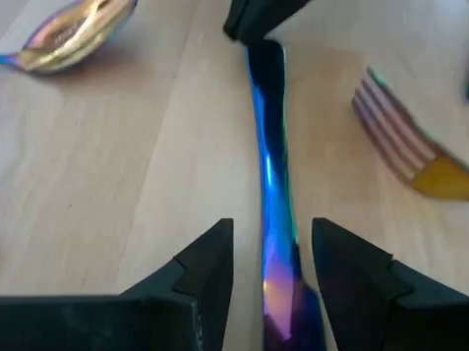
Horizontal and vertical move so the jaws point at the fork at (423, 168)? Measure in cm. Right 5.7cm; up 1.8cm
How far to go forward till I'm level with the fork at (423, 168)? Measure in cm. 1.9cm
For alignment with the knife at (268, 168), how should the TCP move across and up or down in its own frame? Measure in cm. Left 0.2cm; up 1.7cm
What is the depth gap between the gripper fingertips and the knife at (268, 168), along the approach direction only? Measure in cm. 2.2cm
